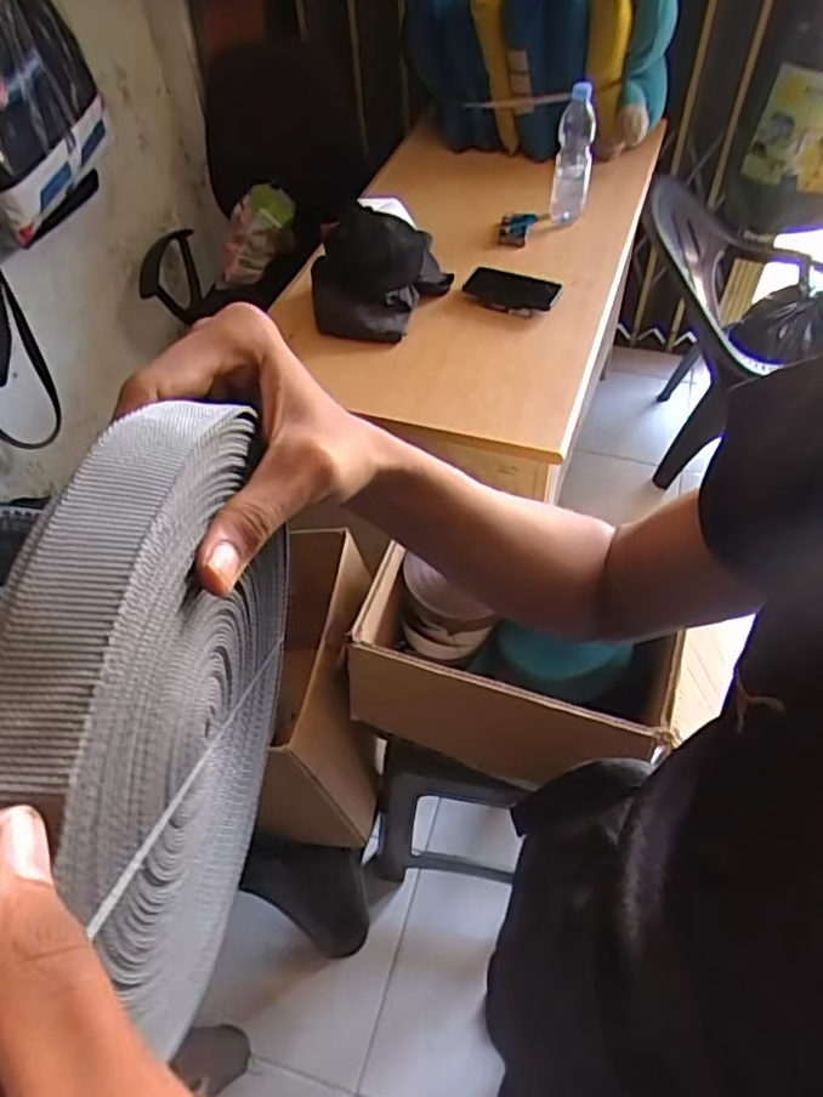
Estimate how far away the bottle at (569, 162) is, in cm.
142.6
